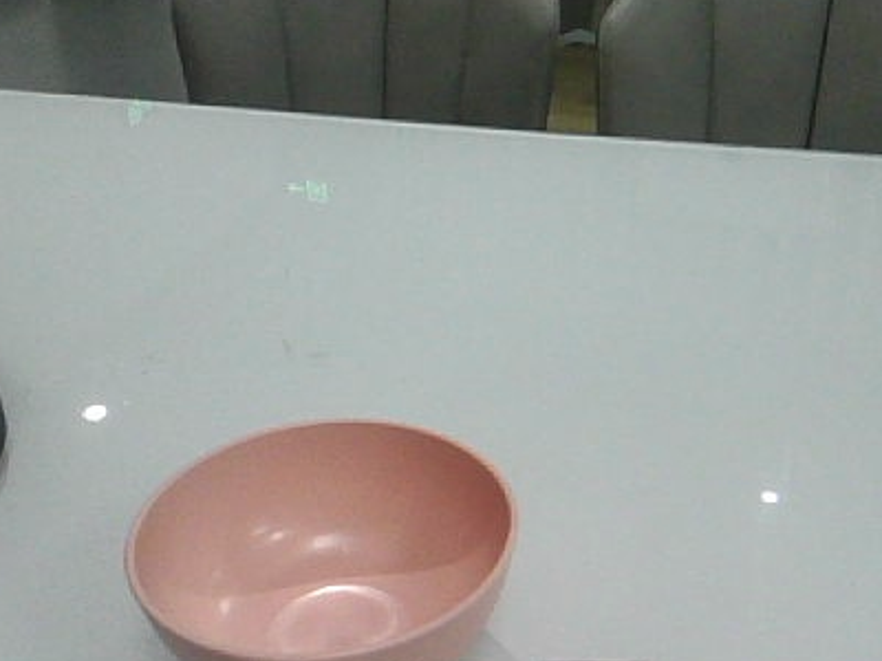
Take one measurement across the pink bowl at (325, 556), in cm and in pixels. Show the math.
Real size: about 13.2 cm
Edges: (164, 637), (502, 480)
Apparent size = sqrt((502 - 164)^2 + (637 - 480)^2) = 373 px
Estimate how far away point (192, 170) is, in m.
0.84
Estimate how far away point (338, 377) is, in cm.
58.4
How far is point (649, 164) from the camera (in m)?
0.86
